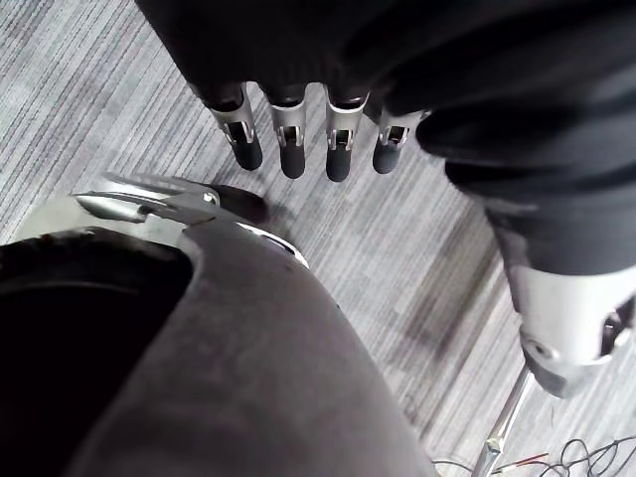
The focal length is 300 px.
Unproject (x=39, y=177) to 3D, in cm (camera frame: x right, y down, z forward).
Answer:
(-44.4, -11.0, 47.1)

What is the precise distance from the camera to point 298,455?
0.209 ft

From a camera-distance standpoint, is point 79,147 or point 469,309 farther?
point 469,309

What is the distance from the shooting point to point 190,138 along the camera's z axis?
0.53m

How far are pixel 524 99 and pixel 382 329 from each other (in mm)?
678

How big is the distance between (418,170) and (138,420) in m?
0.69

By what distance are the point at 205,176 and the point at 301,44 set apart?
1.724ft

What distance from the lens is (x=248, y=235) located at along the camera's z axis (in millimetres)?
170

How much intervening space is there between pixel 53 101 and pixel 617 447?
1780mm

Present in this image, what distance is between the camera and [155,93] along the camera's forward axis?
1.649ft

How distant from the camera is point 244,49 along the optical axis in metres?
0.07

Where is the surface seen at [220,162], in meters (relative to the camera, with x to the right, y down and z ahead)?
(-0.191, -0.154, 0.547)

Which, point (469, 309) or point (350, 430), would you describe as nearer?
point (350, 430)

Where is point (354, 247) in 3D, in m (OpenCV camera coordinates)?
(0.060, -0.001, 0.646)

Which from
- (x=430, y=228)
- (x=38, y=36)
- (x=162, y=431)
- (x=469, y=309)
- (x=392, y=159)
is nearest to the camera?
(x=162, y=431)

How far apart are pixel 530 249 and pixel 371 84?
57 millimetres

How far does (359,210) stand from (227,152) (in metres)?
0.28

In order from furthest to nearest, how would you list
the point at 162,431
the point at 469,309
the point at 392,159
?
1. the point at 469,309
2. the point at 392,159
3. the point at 162,431

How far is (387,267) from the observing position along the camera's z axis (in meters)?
0.68

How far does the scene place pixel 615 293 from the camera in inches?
3.02

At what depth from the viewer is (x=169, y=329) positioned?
8.6 cm

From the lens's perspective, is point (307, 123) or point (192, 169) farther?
point (307, 123)

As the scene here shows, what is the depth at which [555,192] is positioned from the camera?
0.204 feet
